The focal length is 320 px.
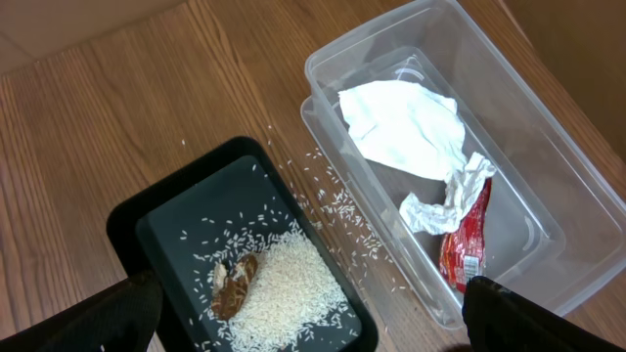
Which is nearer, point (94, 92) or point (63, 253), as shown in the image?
point (63, 253)

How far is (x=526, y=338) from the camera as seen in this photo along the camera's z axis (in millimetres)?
69

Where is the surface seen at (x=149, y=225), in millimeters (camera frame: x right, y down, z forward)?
(-193, 57, 371)

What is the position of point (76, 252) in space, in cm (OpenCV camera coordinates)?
(-27.4, 8.8, 36.3)

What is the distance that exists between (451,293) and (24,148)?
1.682 feet

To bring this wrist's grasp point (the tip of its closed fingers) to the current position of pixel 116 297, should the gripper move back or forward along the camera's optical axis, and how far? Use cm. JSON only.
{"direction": "back", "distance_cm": 2.1}

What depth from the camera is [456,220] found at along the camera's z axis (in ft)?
1.108

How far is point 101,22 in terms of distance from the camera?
0.422 metres

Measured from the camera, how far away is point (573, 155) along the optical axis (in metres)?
0.304

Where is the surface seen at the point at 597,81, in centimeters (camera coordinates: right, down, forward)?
(37.0, -12.5, 41.1)

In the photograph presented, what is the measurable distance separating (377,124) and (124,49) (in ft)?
1.169

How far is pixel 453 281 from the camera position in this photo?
34.1cm

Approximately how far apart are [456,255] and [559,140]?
15.3 cm

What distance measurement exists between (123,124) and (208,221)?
6.76 inches

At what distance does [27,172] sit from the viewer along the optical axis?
38.6 cm

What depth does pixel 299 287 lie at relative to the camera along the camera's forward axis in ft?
1.171

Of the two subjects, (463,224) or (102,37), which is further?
(102,37)

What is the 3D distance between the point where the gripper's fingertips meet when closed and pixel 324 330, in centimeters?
28.7

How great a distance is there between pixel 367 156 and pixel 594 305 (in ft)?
1.038

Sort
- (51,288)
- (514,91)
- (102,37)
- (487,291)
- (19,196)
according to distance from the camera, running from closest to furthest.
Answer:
(487,291) < (514,91) < (51,288) < (19,196) < (102,37)

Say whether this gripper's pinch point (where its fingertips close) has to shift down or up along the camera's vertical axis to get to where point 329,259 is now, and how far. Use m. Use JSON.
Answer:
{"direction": "down", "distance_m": 0.061}

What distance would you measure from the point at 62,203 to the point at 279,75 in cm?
31.0

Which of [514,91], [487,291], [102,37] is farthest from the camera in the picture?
[102,37]

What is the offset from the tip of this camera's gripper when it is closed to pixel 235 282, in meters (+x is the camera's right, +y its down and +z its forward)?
(-0.083, 0.078, 0.243)

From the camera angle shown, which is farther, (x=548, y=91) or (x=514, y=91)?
(x=548, y=91)

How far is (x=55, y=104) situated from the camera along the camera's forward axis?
409mm

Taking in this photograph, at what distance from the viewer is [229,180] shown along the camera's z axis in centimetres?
38.7
